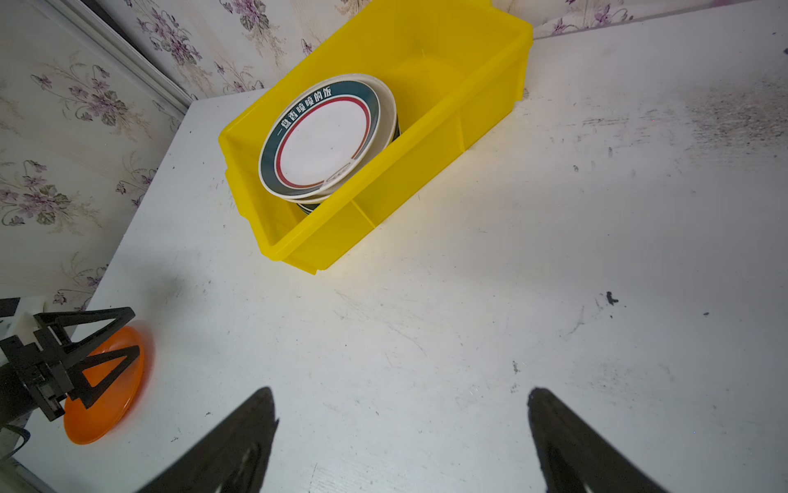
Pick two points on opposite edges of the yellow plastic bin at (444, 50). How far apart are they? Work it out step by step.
Physical size ≈ 24.4 cm
Edges: (318, 48), (430, 179)
Size in pixels = sqrt((430 - 318)^2 + (179 - 48)^2) = 172 px
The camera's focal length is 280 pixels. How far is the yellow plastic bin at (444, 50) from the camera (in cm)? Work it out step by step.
Depth = focal length * physical size / size in pixels = 280 * 24.4 / 172 = 39.7 cm
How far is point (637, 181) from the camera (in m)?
0.294
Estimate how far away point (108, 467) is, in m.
0.377
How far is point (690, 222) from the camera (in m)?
0.266
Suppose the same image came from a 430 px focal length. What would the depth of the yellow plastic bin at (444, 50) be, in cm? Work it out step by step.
Depth = focal length * physical size / size in pixels = 430 * 24.4 / 172 = 61.0 cm
